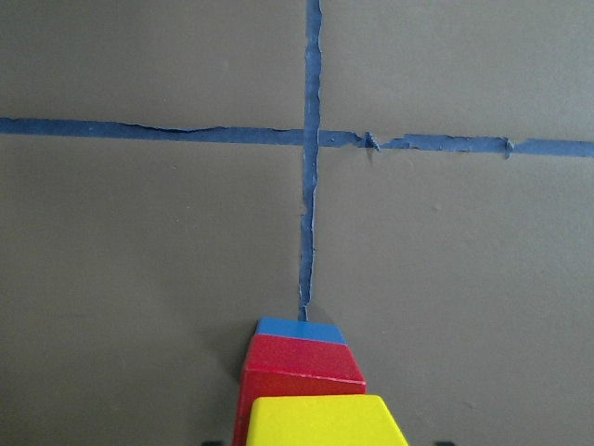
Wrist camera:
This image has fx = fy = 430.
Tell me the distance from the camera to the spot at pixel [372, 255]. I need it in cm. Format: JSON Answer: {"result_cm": 27.1}
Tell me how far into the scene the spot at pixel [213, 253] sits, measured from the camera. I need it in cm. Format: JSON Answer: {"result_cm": 26.6}
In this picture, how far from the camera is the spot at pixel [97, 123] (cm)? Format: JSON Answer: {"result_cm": 26.3}
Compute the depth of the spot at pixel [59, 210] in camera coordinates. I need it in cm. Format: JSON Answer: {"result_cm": 26.2}
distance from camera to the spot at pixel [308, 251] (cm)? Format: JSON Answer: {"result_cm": 26.9}
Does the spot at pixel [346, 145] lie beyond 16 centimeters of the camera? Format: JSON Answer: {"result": true}
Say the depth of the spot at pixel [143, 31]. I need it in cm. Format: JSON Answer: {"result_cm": 26.4}
